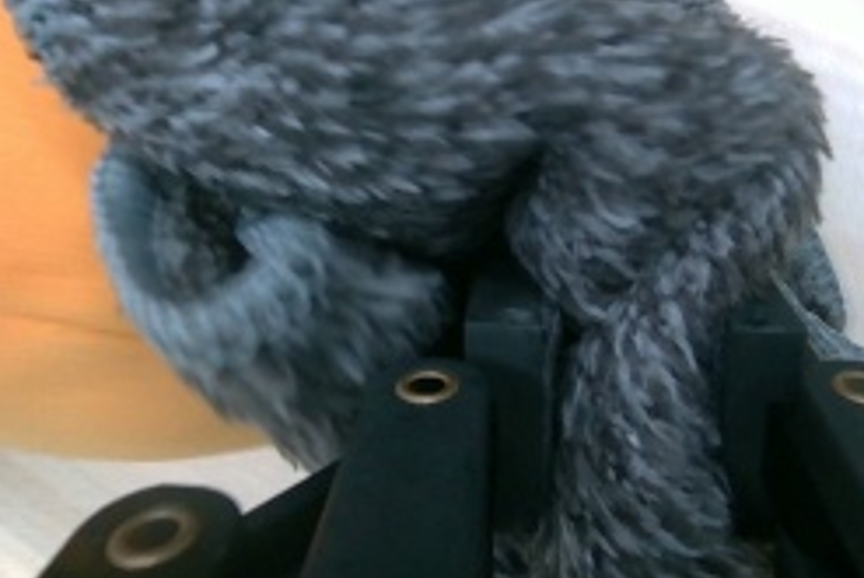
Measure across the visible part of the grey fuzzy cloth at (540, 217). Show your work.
True size ~ 8.0 cm
Edges: (99, 217), (813, 217)
Apparent size = 813 - 99 = 714 px
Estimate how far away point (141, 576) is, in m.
0.05
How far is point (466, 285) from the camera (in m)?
0.09
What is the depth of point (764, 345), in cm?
7.5
